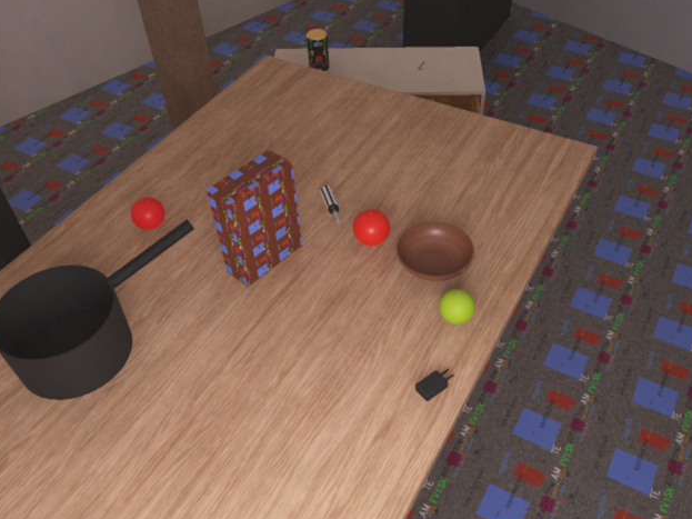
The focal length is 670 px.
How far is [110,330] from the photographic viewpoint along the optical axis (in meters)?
1.083

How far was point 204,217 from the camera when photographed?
1.401 meters

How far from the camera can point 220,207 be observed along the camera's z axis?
3.743 feet

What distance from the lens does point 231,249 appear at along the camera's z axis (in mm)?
1211

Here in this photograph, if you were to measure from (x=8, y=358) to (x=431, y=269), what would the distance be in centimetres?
73.3

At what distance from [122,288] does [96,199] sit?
0.937 ft

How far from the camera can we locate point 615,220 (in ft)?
8.087

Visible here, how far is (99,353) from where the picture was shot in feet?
3.531

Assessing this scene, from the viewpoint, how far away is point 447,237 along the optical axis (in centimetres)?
130.7

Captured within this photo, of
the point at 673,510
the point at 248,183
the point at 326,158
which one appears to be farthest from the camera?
the point at 673,510

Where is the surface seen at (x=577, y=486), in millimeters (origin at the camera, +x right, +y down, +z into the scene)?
(613, 601, 1776)

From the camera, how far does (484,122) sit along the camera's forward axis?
1591 millimetres

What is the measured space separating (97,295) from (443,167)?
2.513 ft

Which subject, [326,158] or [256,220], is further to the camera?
[326,158]

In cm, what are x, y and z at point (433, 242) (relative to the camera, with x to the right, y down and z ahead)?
(17.1, -3.3, 131.1)

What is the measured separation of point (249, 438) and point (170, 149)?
79.3cm

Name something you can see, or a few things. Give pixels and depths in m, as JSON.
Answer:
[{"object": "screwdriver", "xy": [330, 201], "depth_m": 1.382}, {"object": "bowl", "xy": [434, 251], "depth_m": 1.299}, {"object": "box", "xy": [257, 216], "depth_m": 1.179}, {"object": "pot", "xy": [67, 321], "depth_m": 1.215}]

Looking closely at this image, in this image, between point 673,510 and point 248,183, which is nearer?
point 248,183
